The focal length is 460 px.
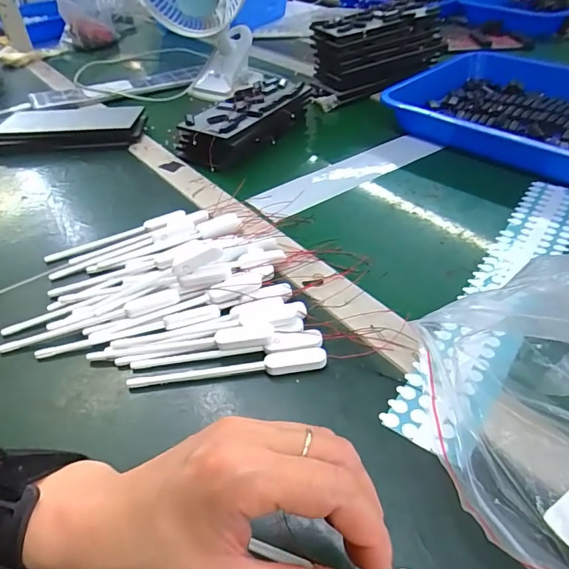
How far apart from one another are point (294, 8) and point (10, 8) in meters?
0.634

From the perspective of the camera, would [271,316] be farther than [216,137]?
No

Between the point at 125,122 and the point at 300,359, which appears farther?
the point at 125,122

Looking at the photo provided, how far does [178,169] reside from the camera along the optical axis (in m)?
0.583

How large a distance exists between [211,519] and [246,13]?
1141 mm

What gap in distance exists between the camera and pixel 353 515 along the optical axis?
170mm

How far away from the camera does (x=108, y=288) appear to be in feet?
1.312

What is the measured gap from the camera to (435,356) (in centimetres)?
33.8

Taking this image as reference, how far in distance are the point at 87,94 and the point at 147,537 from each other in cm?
80.3

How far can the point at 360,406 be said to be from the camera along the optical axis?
314 mm

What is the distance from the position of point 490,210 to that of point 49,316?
45.0 cm

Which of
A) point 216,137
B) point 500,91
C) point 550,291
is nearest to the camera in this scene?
point 550,291

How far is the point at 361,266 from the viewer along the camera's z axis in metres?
0.430

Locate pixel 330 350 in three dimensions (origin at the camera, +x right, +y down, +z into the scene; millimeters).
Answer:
(35, 51, 350)

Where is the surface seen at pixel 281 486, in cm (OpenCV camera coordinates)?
(-0.1, 7.5, 16.9)

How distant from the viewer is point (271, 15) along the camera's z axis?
1.083 m

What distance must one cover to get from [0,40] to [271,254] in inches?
41.87

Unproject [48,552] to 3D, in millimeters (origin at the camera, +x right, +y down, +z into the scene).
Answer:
(-96, 109, 186)

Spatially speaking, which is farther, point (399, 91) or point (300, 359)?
point (399, 91)

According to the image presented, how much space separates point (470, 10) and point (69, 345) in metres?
1.186

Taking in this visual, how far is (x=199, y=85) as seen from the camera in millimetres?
790

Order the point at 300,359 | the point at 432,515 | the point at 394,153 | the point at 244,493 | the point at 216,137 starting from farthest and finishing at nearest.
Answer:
the point at 394,153, the point at 216,137, the point at 300,359, the point at 432,515, the point at 244,493

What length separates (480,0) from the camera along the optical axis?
107.8cm
